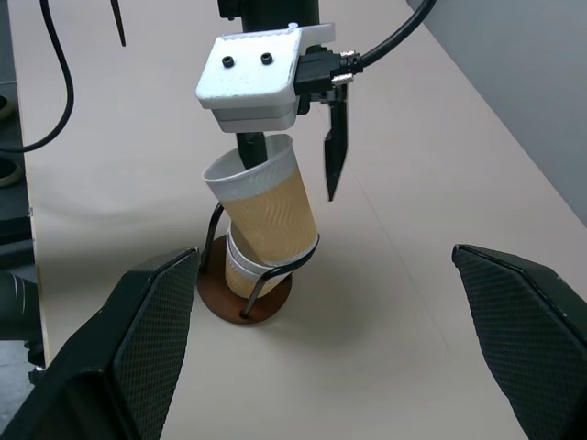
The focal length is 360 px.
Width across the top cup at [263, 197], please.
roughly 60 mm
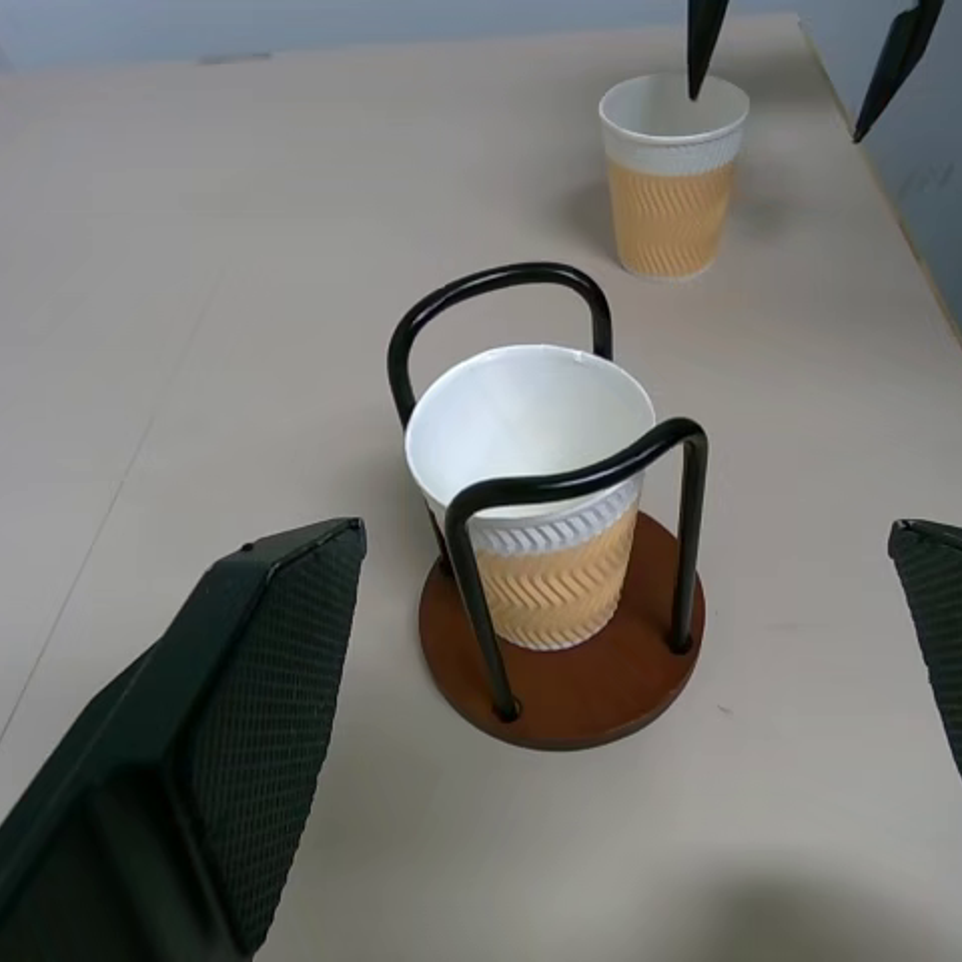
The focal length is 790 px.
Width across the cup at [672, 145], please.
roughly 59 mm
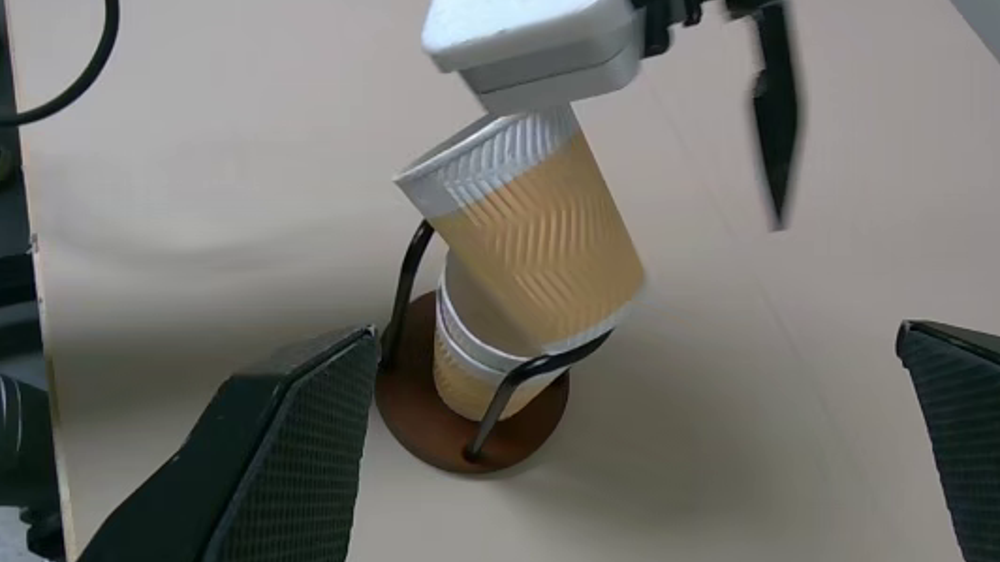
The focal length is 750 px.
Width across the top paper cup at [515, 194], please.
roughly 54 mm
